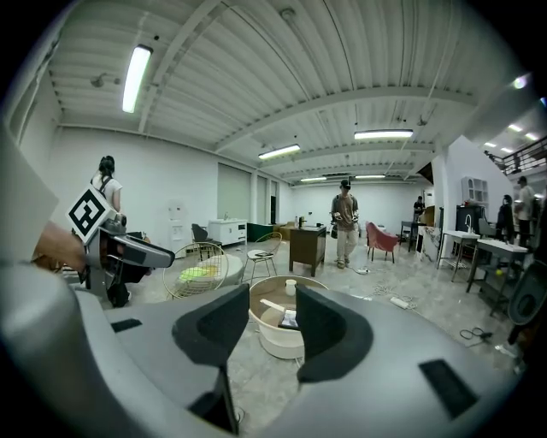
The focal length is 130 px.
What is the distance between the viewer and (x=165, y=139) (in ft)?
6.525

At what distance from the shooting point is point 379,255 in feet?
8.656

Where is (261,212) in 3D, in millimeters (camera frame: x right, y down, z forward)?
(-425, -430, 5302)

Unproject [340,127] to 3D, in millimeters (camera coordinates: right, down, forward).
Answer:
(1480, -2060, 2227)

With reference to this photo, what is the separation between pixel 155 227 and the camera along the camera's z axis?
2154mm

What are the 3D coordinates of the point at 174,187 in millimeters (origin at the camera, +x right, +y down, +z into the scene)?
(-2206, -799, 2464)

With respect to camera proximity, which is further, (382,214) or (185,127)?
(382,214)

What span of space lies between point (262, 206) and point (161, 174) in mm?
3745

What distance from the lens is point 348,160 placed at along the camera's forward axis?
388.2 centimetres

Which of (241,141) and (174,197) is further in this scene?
(241,141)

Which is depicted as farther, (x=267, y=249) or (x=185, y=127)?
(x=267, y=249)

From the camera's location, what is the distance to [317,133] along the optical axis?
253.4 cm

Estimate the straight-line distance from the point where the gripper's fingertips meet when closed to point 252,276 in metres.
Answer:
2.009

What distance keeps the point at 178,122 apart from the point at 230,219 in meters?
2.726

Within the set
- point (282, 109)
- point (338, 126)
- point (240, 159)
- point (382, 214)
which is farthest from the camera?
point (382, 214)

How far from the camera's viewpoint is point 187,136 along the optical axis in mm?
2375

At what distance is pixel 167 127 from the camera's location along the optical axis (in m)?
1.871

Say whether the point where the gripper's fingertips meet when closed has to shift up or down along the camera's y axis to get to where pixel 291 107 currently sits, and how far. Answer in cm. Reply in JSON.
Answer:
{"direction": "up", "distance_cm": 206.4}

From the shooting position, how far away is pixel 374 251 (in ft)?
9.867

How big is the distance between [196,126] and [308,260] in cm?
340.2

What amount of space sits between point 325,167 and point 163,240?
5.736m

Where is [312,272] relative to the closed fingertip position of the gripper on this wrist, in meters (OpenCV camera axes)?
(0.642, 0.729, 1.811)

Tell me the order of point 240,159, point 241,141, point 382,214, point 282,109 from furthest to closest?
point 382,214 → point 240,159 → point 241,141 → point 282,109

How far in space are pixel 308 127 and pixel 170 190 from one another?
3333 millimetres

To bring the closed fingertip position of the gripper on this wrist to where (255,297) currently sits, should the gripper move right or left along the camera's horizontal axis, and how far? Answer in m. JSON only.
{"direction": "left", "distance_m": 0.119}

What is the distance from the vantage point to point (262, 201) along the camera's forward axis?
5.305 m

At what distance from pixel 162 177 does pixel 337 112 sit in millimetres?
3735
